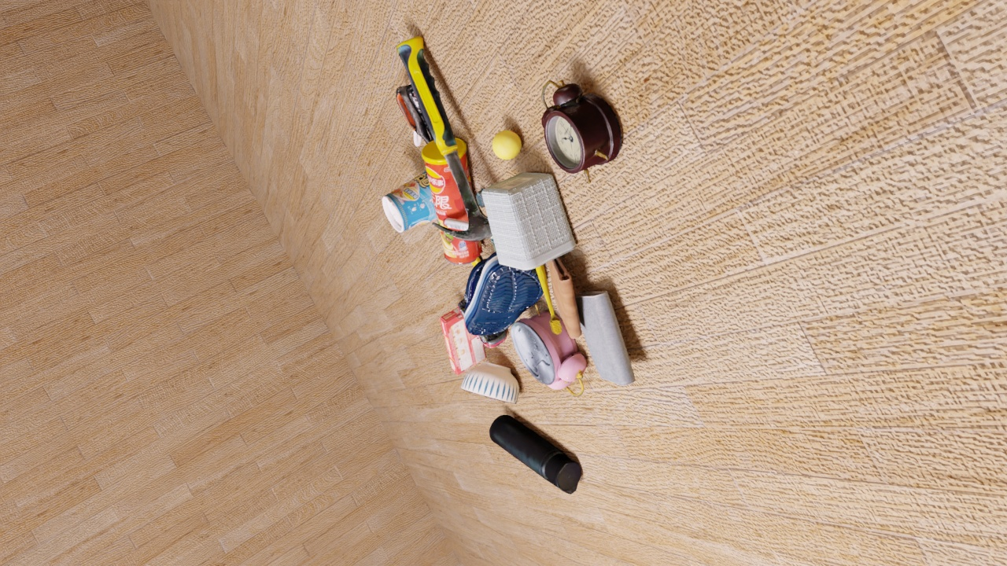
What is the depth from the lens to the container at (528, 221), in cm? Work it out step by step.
Edges: (513, 176), (541, 265)
Physical span across the view ≈ 12.9 cm
Span in the image = √((541 - 513)² + (265 - 176)²) = 93 px
Focal length ≈ 720 px
Depth = focal length · physical span / span in the image = 720 · 12.9 / 93 = 99.9 cm
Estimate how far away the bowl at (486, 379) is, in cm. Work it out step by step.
Edges: (465, 373), (519, 389)
Physical span across the view ≈ 11.3 cm
Span in the image = √((519 - 465)² + (389 - 373)²) = 56 px
Depth = focal length · physical span / span in the image = 720 · 11.3 / 56 = 145.3 cm
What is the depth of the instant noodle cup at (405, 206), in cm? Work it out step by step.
Edges: (383, 211), (432, 194)
Physical span across the view ≈ 9.1 cm
Span in the image = √((432 - 383)² + (211 - 194)²) = 52 px
Depth = focal length · physical span / span in the image = 720 · 9.1 / 52 = 126.0 cm
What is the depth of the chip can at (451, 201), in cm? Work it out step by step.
Edges: (434, 142), (453, 263)
Physical span across the view ≈ 20.4 cm
Span in the image = √((453 - 434)² + (263 - 142)²) = 122 px
Depth = focal length · physical span / span in the image = 720 · 20.4 / 122 = 120.4 cm
